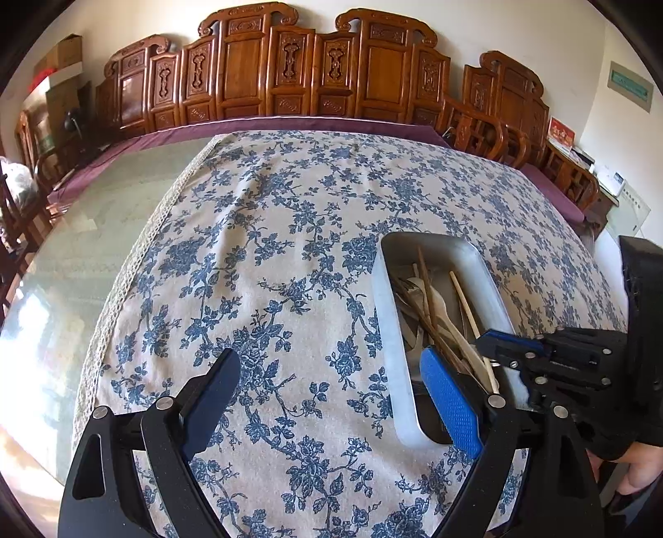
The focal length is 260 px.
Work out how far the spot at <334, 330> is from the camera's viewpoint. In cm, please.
24.5

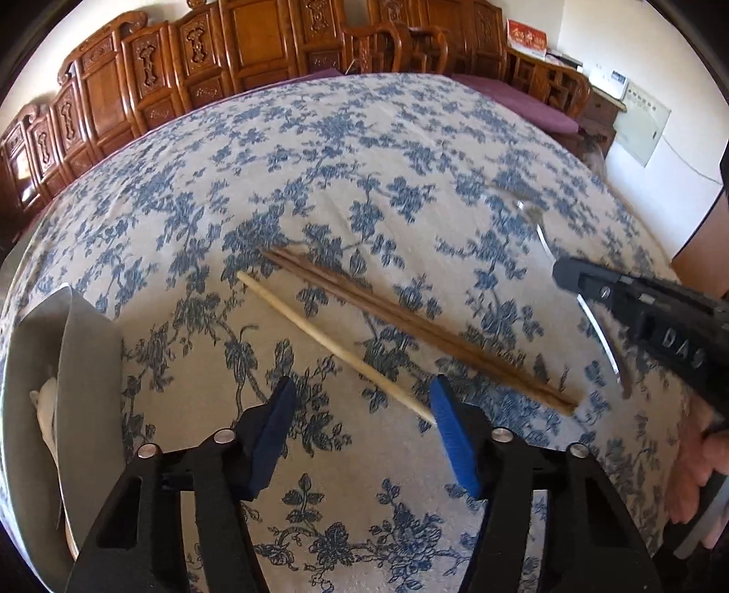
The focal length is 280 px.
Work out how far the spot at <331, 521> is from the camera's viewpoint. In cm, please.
9.8

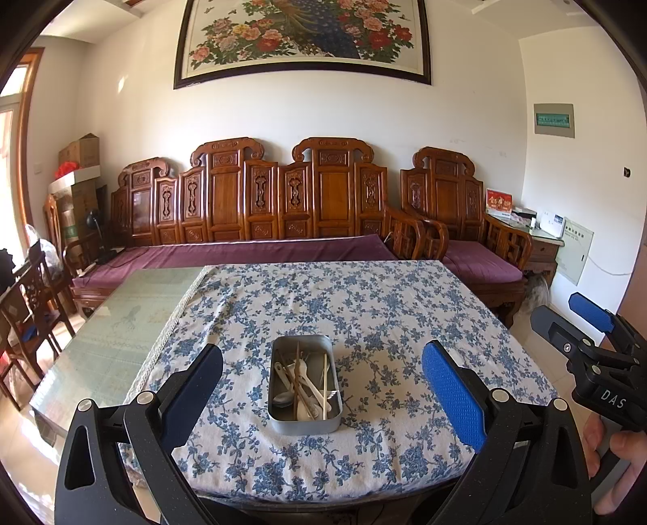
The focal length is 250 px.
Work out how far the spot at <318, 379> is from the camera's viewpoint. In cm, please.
47.6

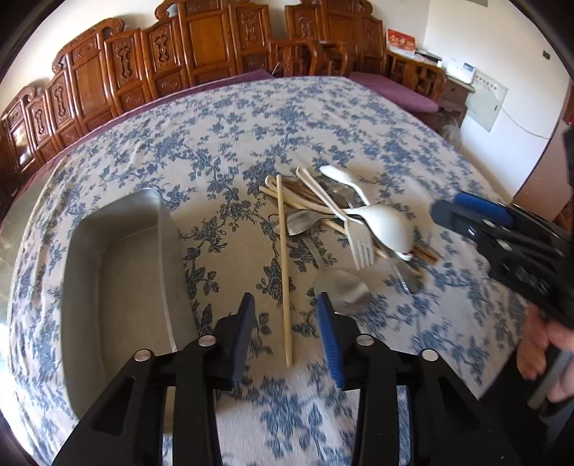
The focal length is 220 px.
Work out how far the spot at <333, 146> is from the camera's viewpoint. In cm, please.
30.7

